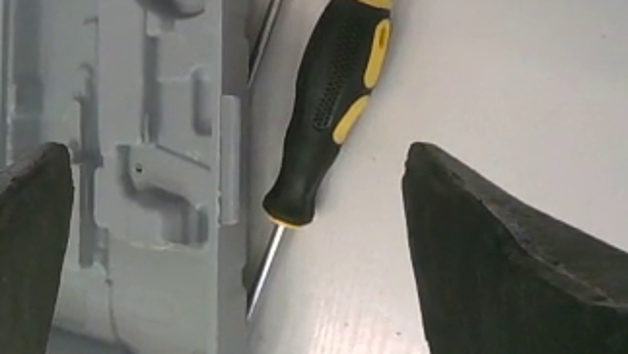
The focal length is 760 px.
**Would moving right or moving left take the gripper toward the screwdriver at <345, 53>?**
right

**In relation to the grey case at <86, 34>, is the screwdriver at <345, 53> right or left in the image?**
right

